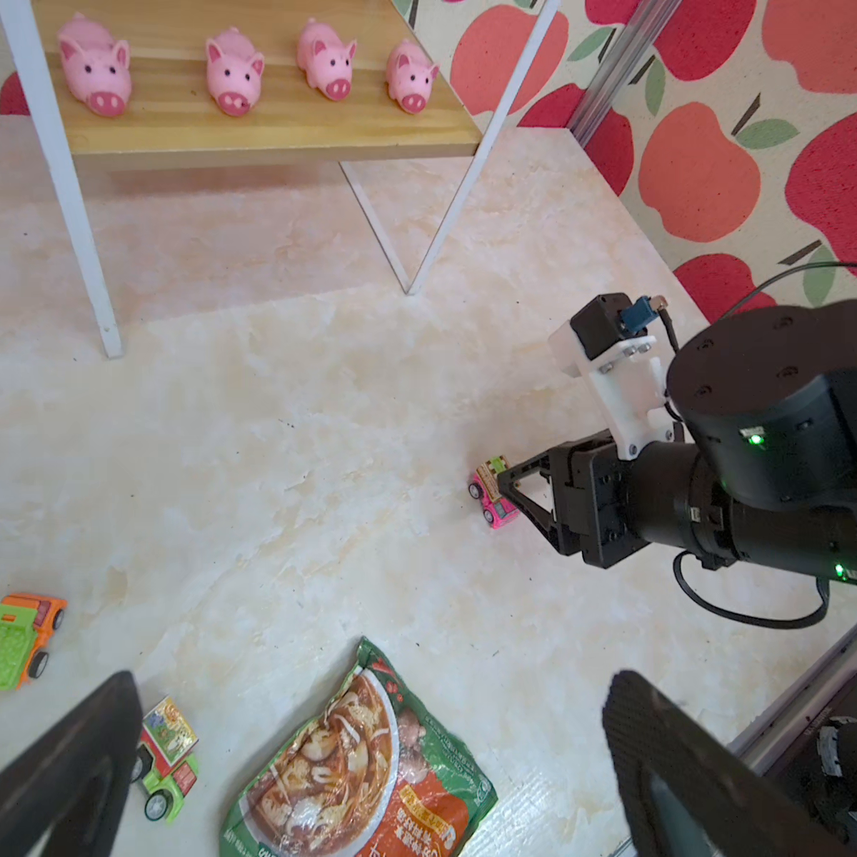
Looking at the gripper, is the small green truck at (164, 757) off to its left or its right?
left
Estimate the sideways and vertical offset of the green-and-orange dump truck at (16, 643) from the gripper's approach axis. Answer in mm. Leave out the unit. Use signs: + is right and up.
(-191, -130)
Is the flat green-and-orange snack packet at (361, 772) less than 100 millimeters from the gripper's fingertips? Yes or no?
No
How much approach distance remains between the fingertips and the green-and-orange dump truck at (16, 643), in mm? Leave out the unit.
122
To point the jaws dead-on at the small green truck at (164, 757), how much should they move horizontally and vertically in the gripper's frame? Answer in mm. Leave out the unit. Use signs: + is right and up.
(-111, -180)
